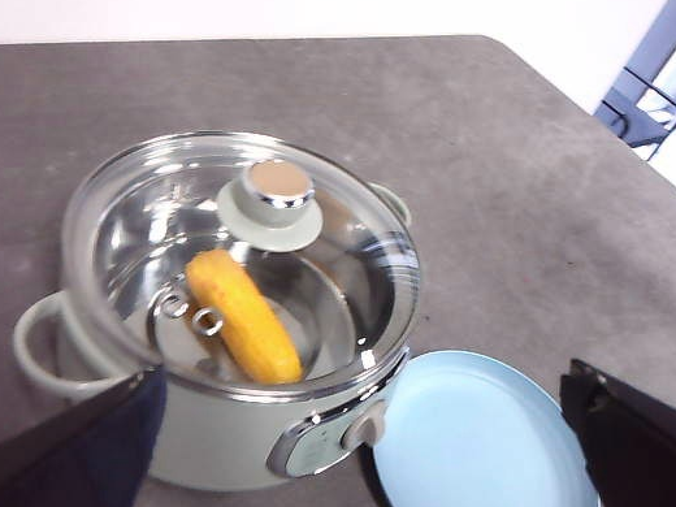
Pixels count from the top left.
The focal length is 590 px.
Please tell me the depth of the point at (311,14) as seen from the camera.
0.924 m

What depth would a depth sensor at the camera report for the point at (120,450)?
0.090 m

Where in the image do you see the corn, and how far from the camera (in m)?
(243,317), 0.426 m

